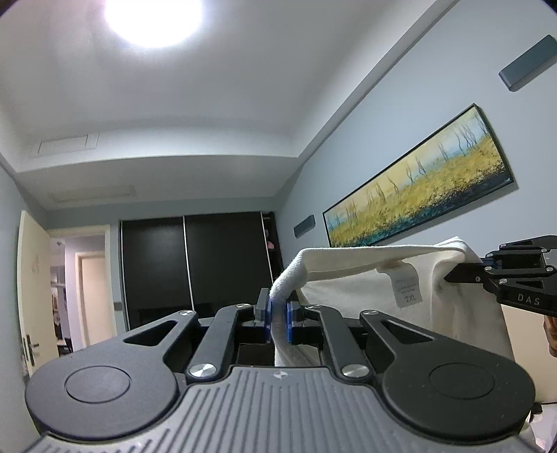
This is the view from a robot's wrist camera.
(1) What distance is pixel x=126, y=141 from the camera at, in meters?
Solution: 1.86 meters, roughly.
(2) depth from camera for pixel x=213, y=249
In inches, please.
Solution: Around 113 inches.
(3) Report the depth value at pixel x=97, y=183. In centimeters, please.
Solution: Depth: 209 centimeters.
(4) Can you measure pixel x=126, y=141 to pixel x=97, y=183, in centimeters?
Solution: My estimate is 61 centimeters.
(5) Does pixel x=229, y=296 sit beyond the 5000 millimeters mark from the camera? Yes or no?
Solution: no
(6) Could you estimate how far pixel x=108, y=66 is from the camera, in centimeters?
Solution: It's 121 centimeters away.
